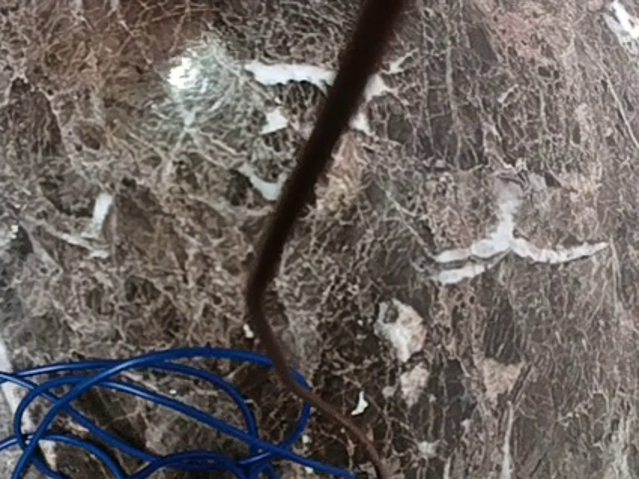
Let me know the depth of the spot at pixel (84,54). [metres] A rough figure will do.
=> Around 0.12 m
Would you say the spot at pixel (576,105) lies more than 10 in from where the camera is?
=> No
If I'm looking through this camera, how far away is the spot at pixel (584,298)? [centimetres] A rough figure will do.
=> Around 15 cm
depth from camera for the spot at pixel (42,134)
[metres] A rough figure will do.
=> Around 0.11 m
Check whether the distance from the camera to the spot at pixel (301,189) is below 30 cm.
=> Yes
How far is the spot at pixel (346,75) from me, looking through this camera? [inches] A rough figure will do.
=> Around 5 in
